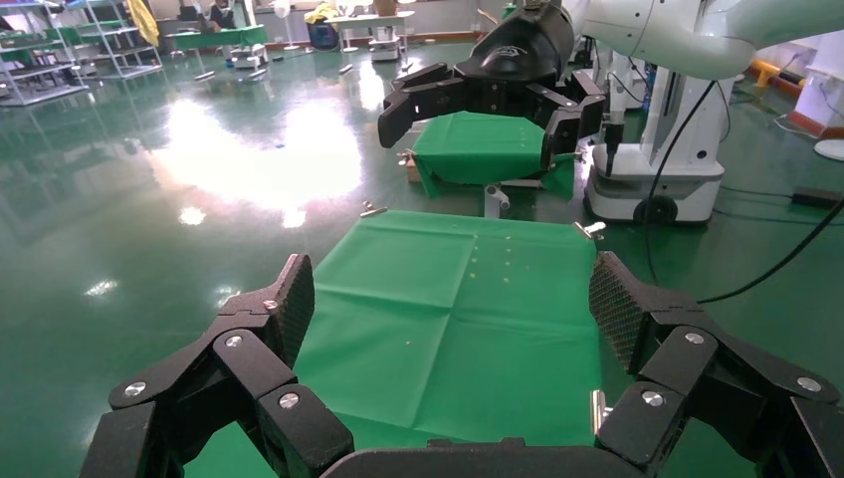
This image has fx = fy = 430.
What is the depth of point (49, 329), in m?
1.66
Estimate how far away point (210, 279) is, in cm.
190.2
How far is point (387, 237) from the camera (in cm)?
99.6
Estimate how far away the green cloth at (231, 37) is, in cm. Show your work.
Physical size ~ 111.6 cm
Edges: (175, 43), (266, 34)
Size in the image = sqrt((266 - 175)**2 + (43 - 34)**2) = 91 px
Distance from the camera = focal length * physical size / size in the image = 430 * 111.6 / 91 = 527.3 cm
